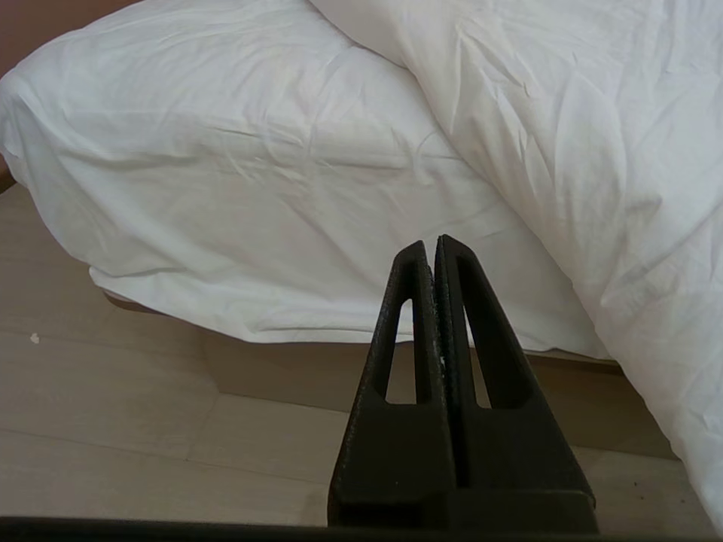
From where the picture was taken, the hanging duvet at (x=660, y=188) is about 0.335 m away.
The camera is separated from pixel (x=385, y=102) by 0.475 m.
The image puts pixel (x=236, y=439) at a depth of 0.814 m.
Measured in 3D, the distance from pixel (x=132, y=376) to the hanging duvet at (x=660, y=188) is 0.891 m.
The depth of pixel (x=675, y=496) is 0.721 m.
